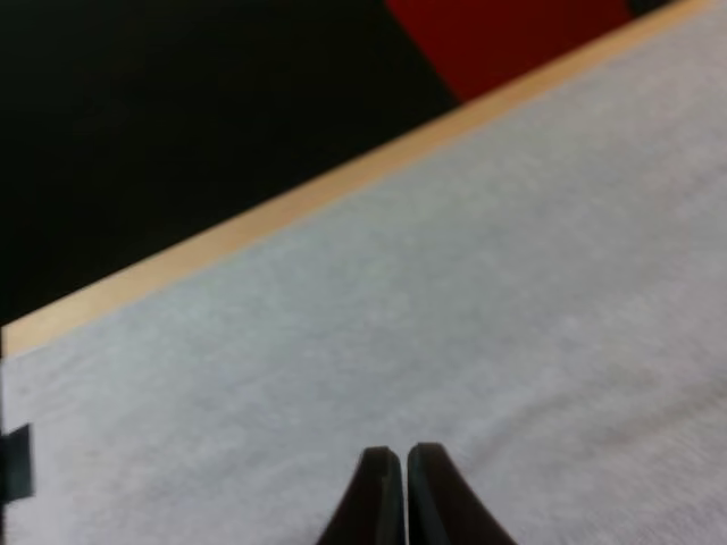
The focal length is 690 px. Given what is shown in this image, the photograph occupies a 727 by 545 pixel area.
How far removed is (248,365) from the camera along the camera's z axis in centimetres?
56.9

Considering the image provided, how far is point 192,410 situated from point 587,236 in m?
0.351

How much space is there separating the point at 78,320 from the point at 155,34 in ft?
1.326

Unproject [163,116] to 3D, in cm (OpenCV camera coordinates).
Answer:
(-28.7, -22.5, 93.0)

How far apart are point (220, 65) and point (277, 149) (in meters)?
0.128

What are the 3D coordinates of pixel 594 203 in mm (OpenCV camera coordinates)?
(186, -70, 598)

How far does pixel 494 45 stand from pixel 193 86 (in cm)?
41.9

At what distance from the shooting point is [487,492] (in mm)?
454

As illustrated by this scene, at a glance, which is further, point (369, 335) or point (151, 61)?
point (151, 61)

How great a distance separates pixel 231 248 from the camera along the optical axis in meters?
0.666

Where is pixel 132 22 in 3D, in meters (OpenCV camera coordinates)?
(-0.300, -0.322, 0.853)

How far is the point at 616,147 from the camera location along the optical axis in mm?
637

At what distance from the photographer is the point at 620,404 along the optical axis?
0.472 meters

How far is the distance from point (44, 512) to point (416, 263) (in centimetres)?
34.9

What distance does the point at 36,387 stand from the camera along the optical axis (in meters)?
0.605

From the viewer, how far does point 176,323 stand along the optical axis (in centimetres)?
61.9

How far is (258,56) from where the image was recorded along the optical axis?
2.966 ft

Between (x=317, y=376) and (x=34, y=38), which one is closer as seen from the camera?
(x=317, y=376)

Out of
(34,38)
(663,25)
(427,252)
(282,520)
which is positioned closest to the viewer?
(282,520)

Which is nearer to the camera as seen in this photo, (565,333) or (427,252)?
(565,333)

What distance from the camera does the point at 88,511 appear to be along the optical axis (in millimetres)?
513

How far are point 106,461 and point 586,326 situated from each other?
1.251 feet

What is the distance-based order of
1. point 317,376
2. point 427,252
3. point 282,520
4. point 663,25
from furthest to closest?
point 663,25 → point 427,252 → point 317,376 → point 282,520
